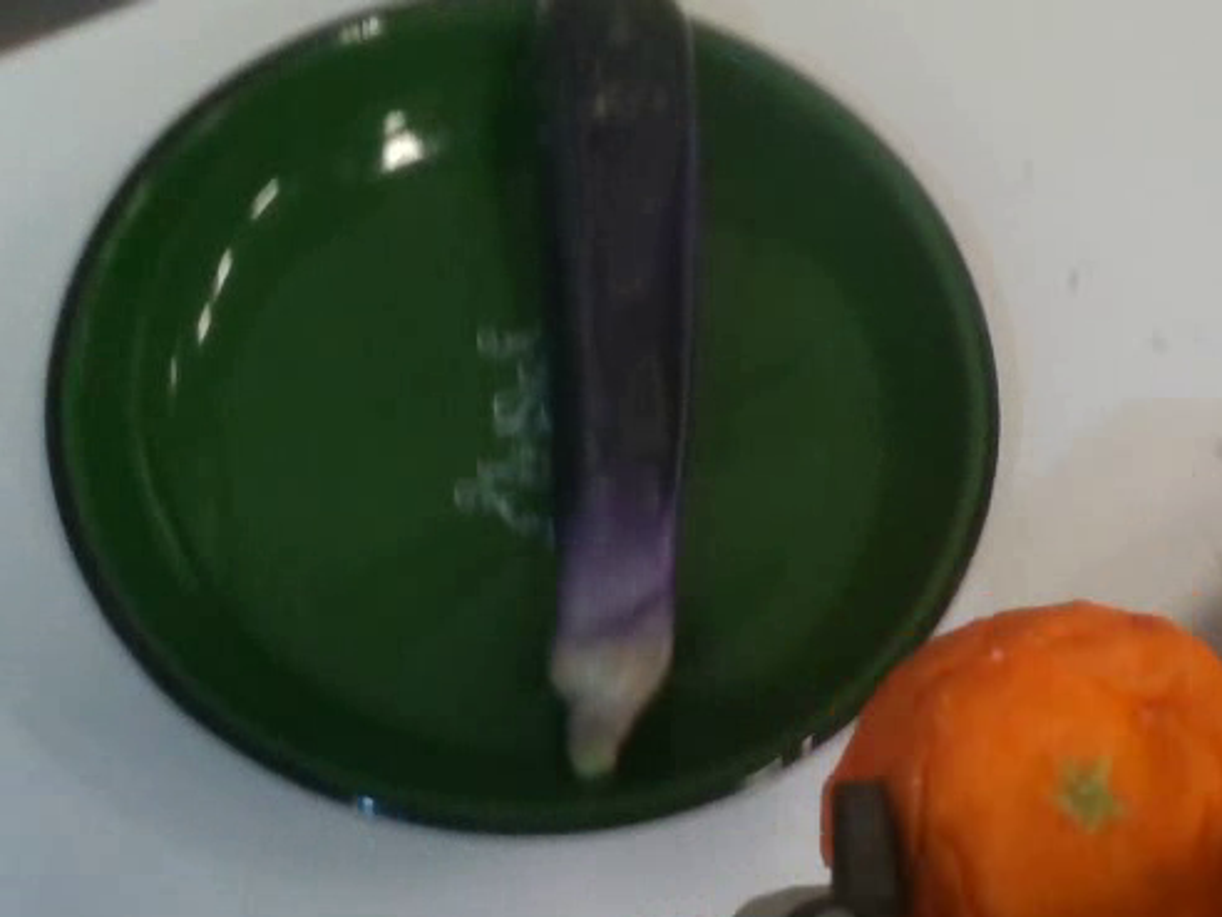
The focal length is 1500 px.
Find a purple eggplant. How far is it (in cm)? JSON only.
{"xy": [617, 374], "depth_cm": 35.8}
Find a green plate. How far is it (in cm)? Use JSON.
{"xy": [227, 625], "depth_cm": 35.0}
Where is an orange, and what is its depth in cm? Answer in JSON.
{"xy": [1066, 823], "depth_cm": 16.5}
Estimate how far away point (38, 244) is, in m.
0.385
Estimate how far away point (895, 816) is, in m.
0.170
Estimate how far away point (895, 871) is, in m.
0.159
